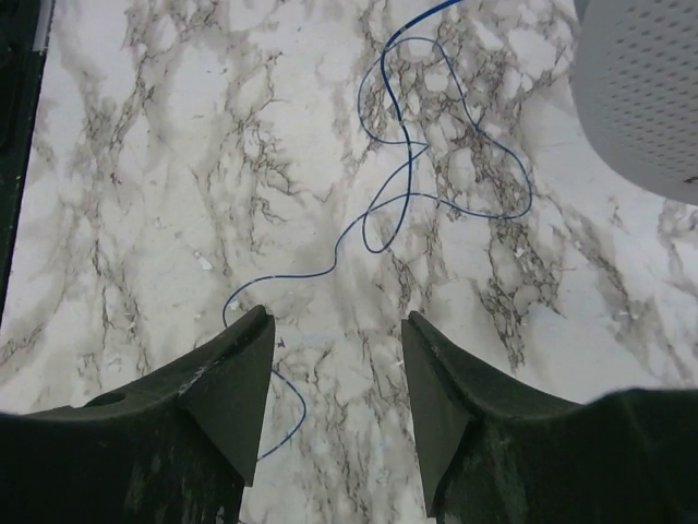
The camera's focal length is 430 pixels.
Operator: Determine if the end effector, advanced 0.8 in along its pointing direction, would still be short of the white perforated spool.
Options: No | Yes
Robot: Yes
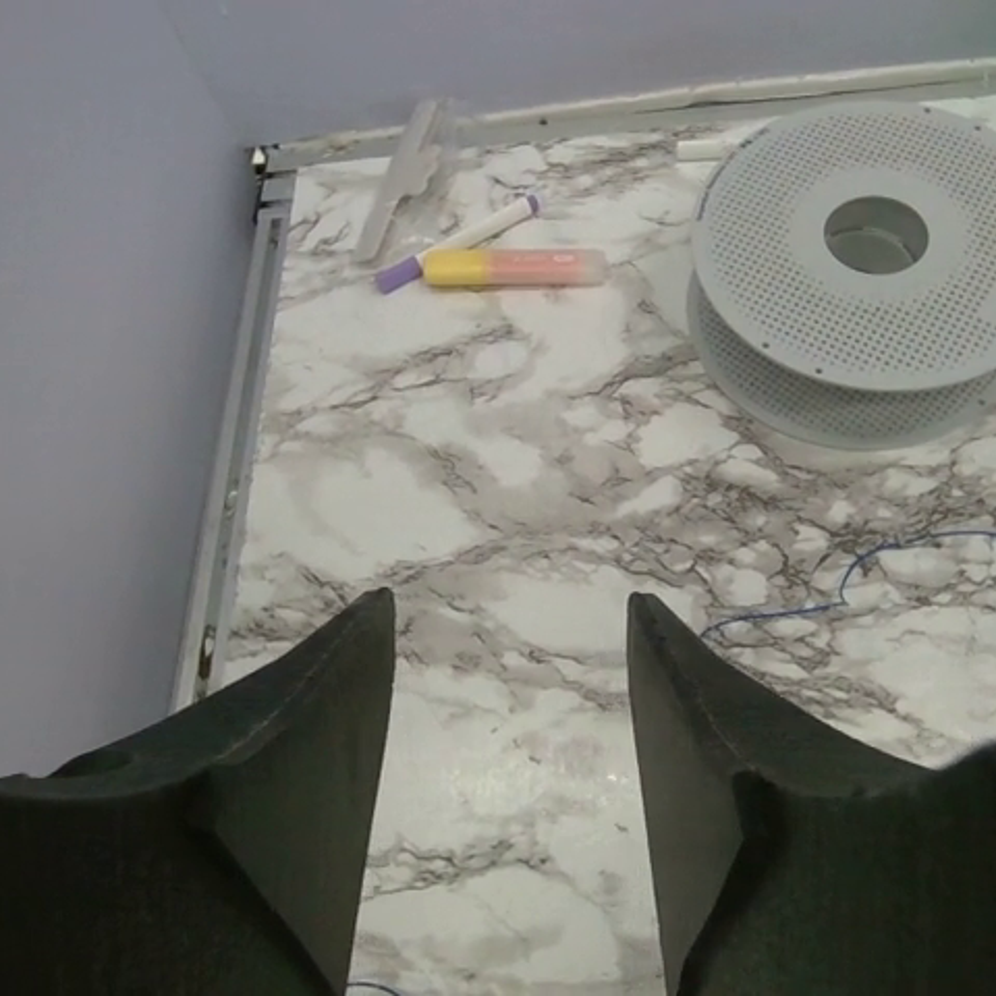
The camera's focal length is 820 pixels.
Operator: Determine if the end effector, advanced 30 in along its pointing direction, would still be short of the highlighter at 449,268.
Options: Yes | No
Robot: No
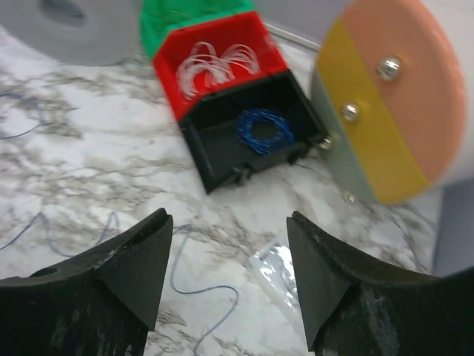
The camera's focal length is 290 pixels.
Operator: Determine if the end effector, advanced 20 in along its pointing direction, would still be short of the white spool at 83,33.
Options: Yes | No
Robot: No
